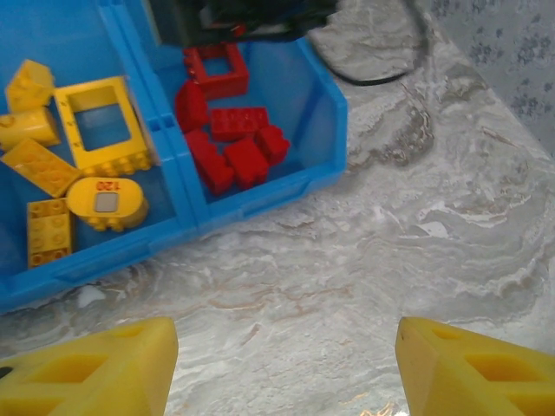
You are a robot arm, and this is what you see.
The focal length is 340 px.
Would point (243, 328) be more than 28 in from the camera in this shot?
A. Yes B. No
B
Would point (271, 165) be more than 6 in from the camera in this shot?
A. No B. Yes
B
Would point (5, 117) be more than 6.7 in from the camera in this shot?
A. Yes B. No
A
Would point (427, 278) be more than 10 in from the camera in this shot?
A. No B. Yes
B
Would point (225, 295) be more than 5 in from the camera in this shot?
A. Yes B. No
A
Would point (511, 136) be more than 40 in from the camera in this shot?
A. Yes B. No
B
